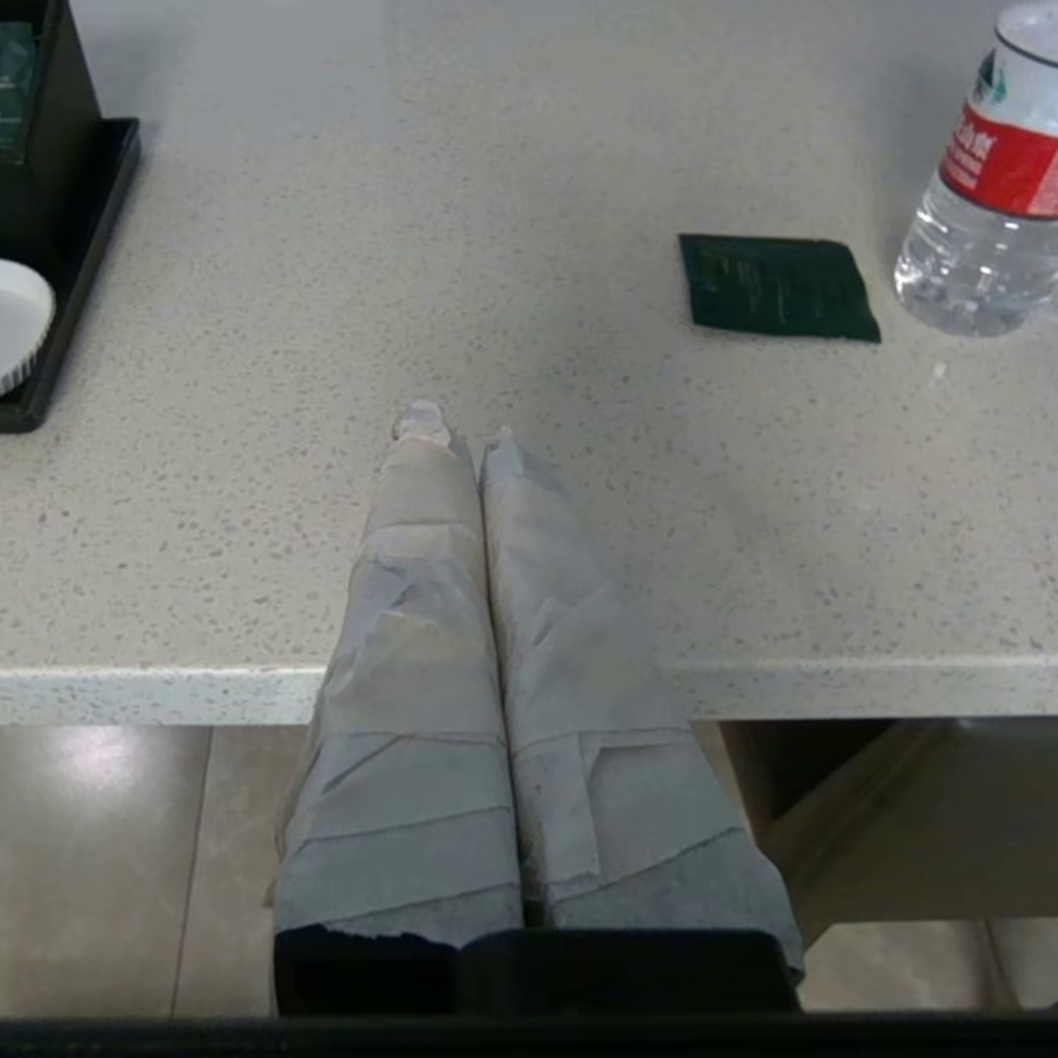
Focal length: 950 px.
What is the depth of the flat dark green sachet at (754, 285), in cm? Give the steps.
Real size ≈ 8.4 cm
Edge pixels: (687, 281), (867, 292)
Size in pixels = sqrt((867 - 687)^2 + (292 - 281)^2) = 180 px
Depth = focal length * real size / size in pixels = 950 * 8.4 / 180 = 44.3 cm
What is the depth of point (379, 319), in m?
0.453
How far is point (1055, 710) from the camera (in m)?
0.339
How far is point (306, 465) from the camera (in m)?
0.397
